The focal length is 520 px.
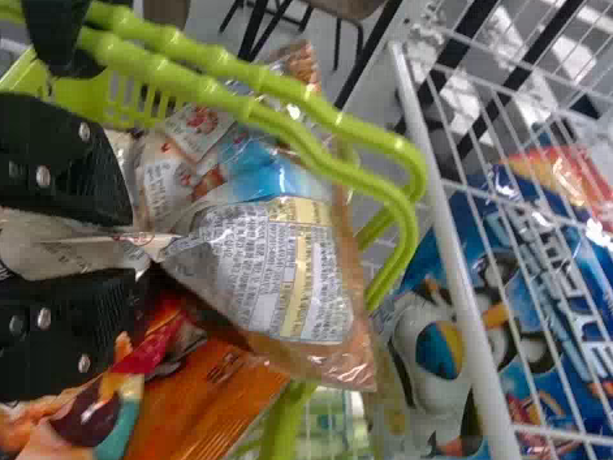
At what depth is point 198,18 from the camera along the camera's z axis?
2.124 metres

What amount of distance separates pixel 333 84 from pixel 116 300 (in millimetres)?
2234

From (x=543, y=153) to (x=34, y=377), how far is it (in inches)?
18.26

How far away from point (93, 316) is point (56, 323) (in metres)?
0.015

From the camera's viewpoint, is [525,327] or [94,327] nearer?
[94,327]

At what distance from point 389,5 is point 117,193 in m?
1.283

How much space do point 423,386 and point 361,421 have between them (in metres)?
0.325

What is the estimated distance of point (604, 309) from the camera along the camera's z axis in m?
0.380

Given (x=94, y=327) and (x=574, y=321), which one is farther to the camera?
(x=574, y=321)

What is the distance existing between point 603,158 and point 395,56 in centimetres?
23.5

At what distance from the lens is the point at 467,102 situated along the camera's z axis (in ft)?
8.873

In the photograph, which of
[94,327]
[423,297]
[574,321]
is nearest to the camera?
[94,327]

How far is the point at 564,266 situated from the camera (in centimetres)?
40.4

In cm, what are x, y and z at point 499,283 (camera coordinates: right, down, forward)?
(14.9, 4.2, 39.7)

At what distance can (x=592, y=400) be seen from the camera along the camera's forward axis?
34.9cm

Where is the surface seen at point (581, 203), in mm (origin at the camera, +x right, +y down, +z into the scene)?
(234, -22, 436)

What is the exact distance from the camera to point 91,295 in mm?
151

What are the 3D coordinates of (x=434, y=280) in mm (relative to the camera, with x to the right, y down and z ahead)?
(121, 49, 488)

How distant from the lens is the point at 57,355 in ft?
0.453

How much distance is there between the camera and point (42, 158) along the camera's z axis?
0.436 ft

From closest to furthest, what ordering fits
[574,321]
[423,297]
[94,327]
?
[94,327], [574,321], [423,297]

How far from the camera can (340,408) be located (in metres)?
0.735

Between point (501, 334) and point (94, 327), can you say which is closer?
point (94, 327)
